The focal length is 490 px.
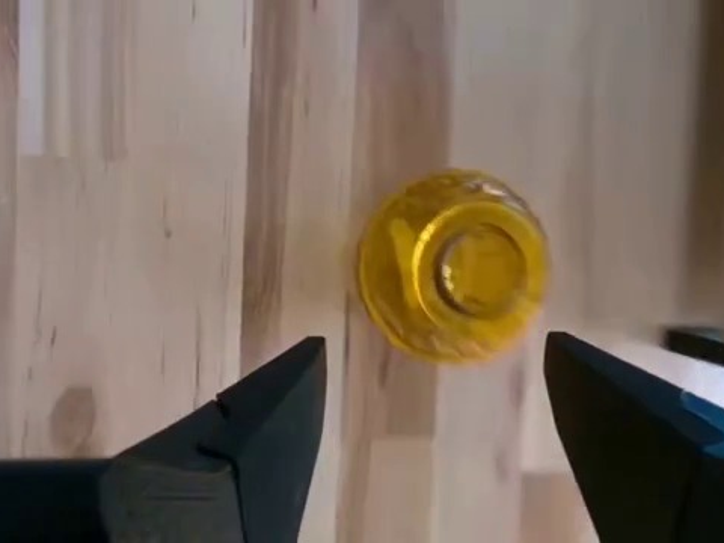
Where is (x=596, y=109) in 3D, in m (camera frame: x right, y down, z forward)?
(0.112, -0.077, 0.225)

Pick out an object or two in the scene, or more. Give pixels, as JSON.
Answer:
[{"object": "amber vase", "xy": [453, 267]}]

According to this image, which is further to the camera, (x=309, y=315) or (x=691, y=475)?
(x=309, y=315)

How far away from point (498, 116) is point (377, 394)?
0.452ft

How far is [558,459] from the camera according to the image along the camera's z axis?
0.761 ft

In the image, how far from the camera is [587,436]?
8.3 cm

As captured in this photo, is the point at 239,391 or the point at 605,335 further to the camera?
the point at 605,335

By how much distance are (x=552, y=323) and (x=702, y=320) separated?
8.2 centimetres

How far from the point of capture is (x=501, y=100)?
0.722ft

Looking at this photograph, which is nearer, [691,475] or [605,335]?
[691,475]

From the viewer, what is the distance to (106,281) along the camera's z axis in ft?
0.673

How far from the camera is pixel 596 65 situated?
22.4 cm

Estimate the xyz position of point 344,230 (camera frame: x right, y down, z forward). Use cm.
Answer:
(-0.7, -1.8, 21.5)

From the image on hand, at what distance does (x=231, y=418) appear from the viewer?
68 millimetres

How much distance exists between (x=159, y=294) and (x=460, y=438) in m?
0.148

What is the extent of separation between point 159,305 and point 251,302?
0.122 feet

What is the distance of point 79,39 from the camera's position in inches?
7.86

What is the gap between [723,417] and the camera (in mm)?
64
